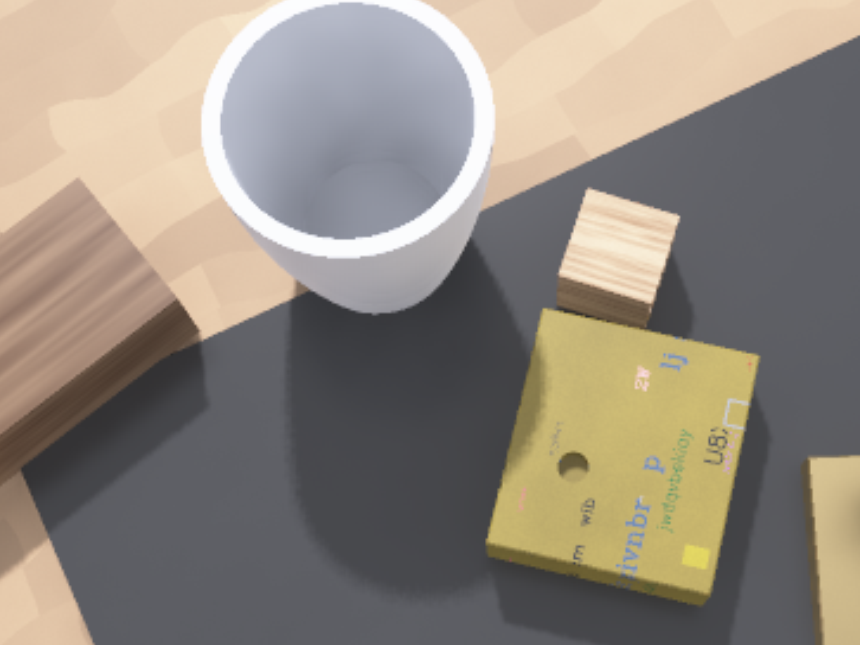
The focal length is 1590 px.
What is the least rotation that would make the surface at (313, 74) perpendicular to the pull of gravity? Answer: roughly 83°
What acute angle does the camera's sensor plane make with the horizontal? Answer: roughly 18°
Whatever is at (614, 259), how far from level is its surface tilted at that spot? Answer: roughly 0°
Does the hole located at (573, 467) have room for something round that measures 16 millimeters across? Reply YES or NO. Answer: NO
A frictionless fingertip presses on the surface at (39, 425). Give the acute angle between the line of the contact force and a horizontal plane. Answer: roughly 0°
